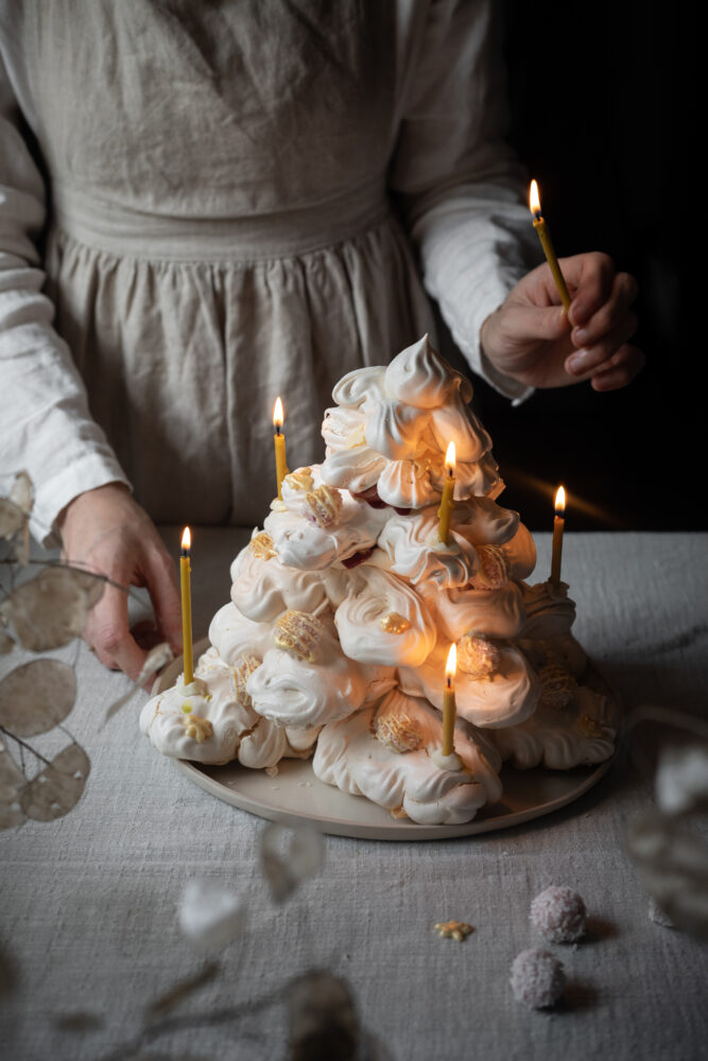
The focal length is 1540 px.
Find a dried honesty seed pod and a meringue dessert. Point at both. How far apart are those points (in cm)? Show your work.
Dried honesty seed pod: at (290, 856), depth ≈ 72.9 cm
Meringue dessert: at (391, 620), depth ≈ 91.1 cm
Gap in the image plane ≈ 11.4 cm
Depth gap = 91.1 − 72.9 = 18.2 cm
Straight-line distance = √(gap in the image plane² + depth gap²) = √(11.4² + 18.2²) = 21.5 cm
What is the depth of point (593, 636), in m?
1.164
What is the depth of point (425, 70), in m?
1.389
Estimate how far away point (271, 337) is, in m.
1.379
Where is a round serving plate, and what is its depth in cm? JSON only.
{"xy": [369, 817], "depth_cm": 93.2}
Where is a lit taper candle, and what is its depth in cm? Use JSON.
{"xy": [187, 605], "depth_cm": 97.4}
